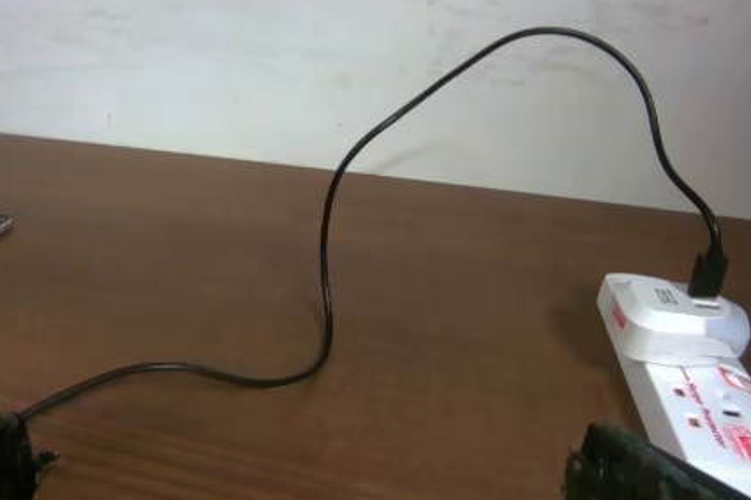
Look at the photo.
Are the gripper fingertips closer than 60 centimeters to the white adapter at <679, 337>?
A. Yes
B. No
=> A.
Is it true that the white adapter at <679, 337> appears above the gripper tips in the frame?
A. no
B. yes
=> B.
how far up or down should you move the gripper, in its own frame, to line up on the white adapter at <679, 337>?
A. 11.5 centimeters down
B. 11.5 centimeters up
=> A.
